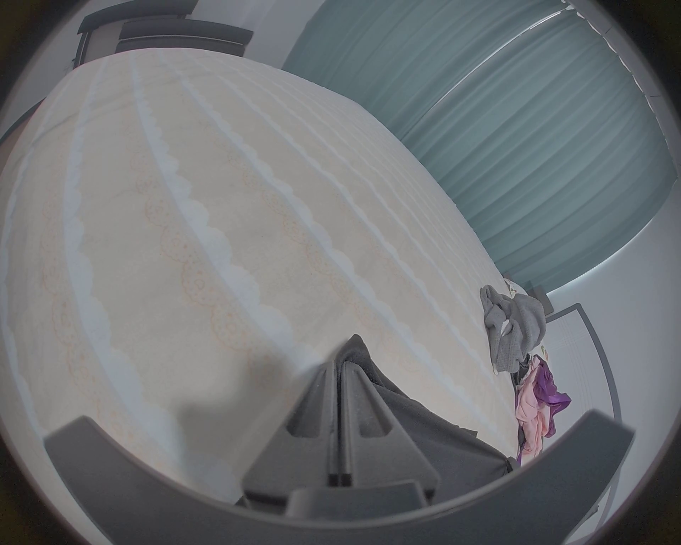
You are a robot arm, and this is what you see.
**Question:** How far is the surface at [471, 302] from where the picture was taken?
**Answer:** 30.3cm from the camera.

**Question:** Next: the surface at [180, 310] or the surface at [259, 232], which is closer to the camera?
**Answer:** The surface at [180, 310] sits closer.

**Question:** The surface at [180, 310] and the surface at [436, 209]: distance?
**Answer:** Approximately 57.5cm.

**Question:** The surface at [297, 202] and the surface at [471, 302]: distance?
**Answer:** roughly 34.5cm

